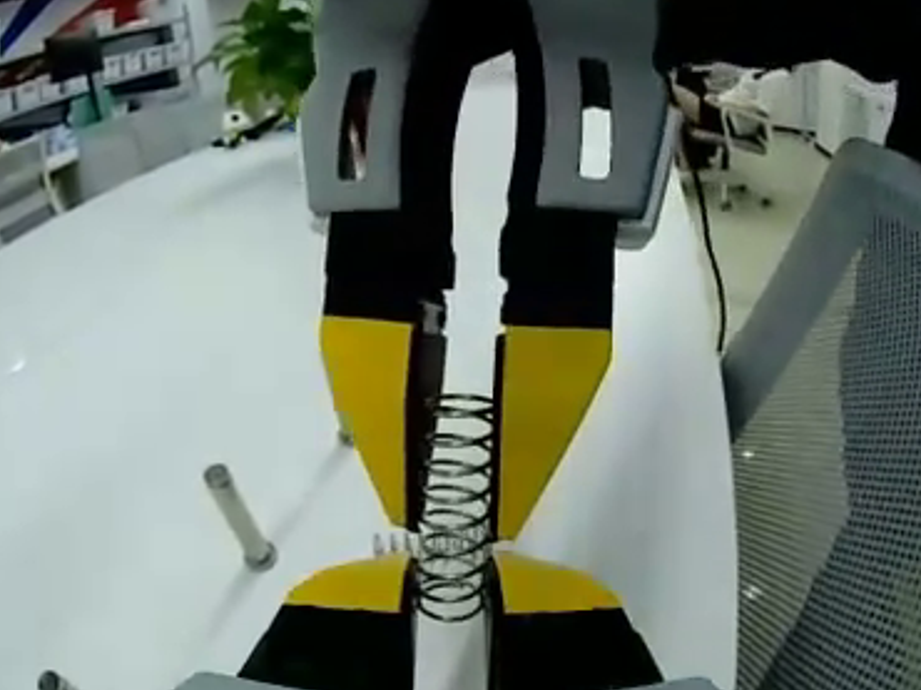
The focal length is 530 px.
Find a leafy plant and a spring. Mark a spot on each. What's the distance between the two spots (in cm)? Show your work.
Leafy plant: pixel (265, 43), depth ≈ 69.9 cm
Spring: pixel (454, 539), depth ≈ 10.6 cm
Offset in the image plane ≈ 55.4 cm
Depth offset = 69.9 - 10.6 = 59.3 cm
Straight-line distance = sqrt(offset in the image plane^2 + depth offset^2) = sqrt(55.4^2 + 59.3^2) = 81.2 cm
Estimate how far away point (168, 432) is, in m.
0.29
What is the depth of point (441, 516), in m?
0.11
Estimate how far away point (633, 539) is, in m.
0.21
